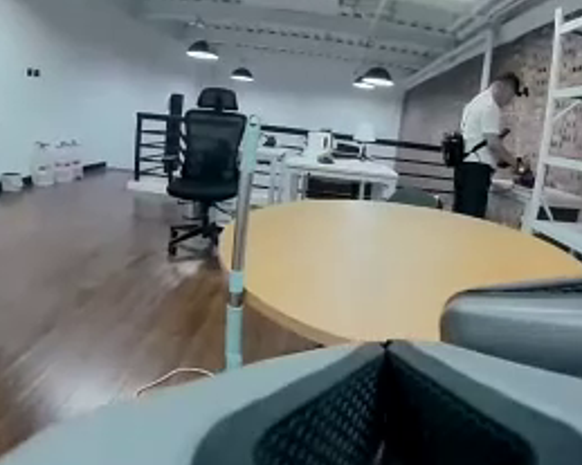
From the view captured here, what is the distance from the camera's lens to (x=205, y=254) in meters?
2.591

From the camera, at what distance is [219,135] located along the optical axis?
2.703 m

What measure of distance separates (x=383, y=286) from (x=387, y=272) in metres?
0.068

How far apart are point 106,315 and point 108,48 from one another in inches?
181.52

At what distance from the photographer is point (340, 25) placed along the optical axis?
452.1cm

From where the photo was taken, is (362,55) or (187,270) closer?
(187,270)

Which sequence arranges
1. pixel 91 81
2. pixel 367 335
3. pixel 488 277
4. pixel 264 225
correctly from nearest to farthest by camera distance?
pixel 367 335, pixel 488 277, pixel 264 225, pixel 91 81

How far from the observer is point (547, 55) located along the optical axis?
2247 millimetres

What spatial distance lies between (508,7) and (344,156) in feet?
7.675

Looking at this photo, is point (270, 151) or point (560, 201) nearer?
point (560, 201)

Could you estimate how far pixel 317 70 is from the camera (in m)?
5.191

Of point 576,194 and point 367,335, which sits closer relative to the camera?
point 367,335

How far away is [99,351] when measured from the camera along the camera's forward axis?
145.9 cm

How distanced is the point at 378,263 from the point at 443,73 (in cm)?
514.4

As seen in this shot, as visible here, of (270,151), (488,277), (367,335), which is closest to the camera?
(367,335)

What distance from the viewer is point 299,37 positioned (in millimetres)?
4985

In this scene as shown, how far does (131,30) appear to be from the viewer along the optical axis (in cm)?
489.0

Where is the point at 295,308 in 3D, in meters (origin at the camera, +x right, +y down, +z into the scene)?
(0.005, 0.119, 0.538)

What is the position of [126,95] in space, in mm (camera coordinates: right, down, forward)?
(-2814, -2160, 5359)

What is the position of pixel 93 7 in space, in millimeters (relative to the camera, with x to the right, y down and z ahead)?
(-2913, -2912, 3984)

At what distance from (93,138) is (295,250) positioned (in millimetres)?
5255

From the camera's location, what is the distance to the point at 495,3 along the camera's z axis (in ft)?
8.667

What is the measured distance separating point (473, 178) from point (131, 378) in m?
2.414
